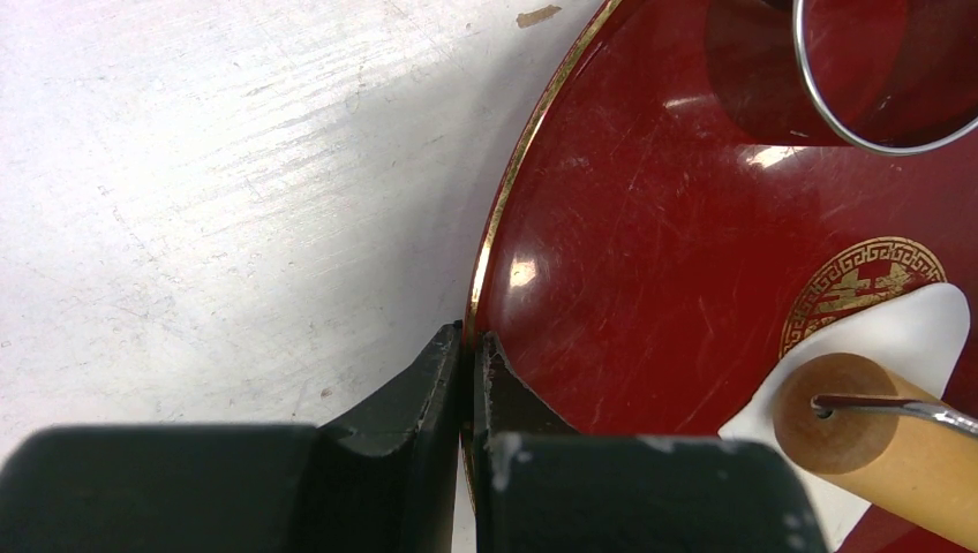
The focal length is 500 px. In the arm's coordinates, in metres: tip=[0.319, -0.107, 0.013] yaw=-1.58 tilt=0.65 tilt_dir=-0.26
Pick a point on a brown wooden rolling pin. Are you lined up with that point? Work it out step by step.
Brown wooden rolling pin: pixel (890, 457)
Going straight down, the gripper lands at: (466, 334)
Gap right in the image ≈ 0.121 m
Gap up in the image ≈ -0.033 m
Image right, in the arm's axes = (cos(yaw), sin(yaw)) = (cos(-1.58), sin(-1.58)) = (-0.009, -1.000)
Image up, in the arm's axes = (-sin(yaw), cos(yaw)) = (1.000, -0.009)
Move = gap right × image right + gap up × image up = 0.121 × (-0.009, -1.000) + (-0.033) × (1.000, -0.009) = (-0.034, -0.121) m
Goal = tip + move = (0.319, -0.107) + (-0.034, -0.121) = (0.285, -0.228) m
Distance to move = √((-0.034)² + (-0.121)²) = 0.126 m
Lined up (within 0.02 m)? 0.126 ≥ 0.02, so no
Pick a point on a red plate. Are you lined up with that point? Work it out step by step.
Red plate: pixel (691, 239)
Going straight down, the gripper lands at: (466, 334)
Gap right in the image ≈ 0.074 m
Gap up in the image ≈ 0.028 m
Image right, in the arm's axes = (cos(yaw), sin(yaw)) = (cos(-1.58), sin(-1.58)) = (-0.009, -1.000)
Image up, in the arm's axes = (-sin(yaw), cos(yaw)) = (1.000, -0.009)
Move = gap right × image right + gap up × image up = 0.074 × (-0.009, -1.000) + 0.028 × (1.000, -0.009) = (0.027, -0.074) m
Goal = tip + move = (0.319, -0.107) + (0.027, -0.074) = (0.346, -0.181) m
Distance to move = √(0.027² + (-0.074)²) = 0.079 m
Lined up (within 0.02 m)? 0.079 ≥ 0.02, so no
